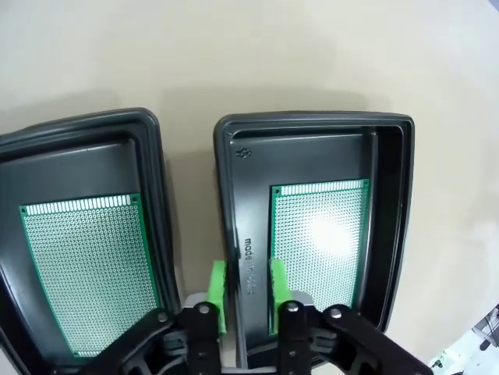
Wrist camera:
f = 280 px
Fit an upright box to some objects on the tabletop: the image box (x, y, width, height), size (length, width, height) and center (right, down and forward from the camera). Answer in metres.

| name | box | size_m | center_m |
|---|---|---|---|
| black plastic tray | [214, 112, 200, 256] | [0.169, 0.130, 0.043] | [0.046, 0.038, 0.174] |

